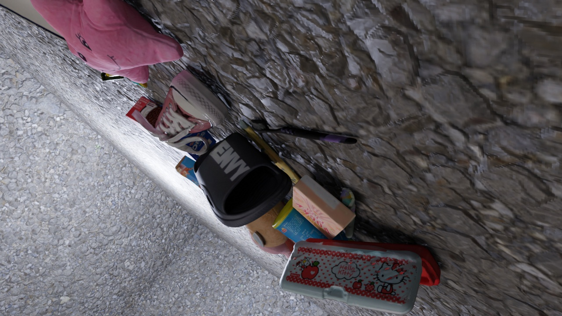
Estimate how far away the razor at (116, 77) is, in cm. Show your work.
Edges: (100, 76), (147, 85)
Physical span across the view ≈ 8.8 cm
Apparent span = sqrt((147 - 100)^2 + (85 - 76)^2) = 48 px
Focal length ≈ 400 px
Depth = focal length * physical span / apparent span = 400 * 8.8 / 48 = 73.3 cm
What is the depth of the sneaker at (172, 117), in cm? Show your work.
Edges: (141, 96), (206, 150)
Physical span across the view ≈ 12.7 cm
Apparent span = sqrt((206 - 141)^2 + (150 - 96)^2) = 85 px
Depth = focal length * physical span / apparent span = 400 * 12.7 / 85 = 59.8 cm
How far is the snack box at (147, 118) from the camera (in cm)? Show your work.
Edges: (133, 105), (208, 149)
Physical span across the view ≈ 16.9 cm
Apparent span = sqrt((208 - 133)^2 + (149 - 105)^2) = 87 px
Depth = focal length * physical span / apparent span = 400 * 16.9 / 87 = 77.7 cm
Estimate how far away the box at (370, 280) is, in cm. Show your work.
Edges: (283, 271), (439, 281)
Physical span across the view ≈ 21.9 cm
Apparent span = sqrt((439 - 283)^2 + (281 - 271)^2) = 156 px
Depth = focal length * physical span / apparent span = 400 * 21.9 / 156 = 56.2 cm
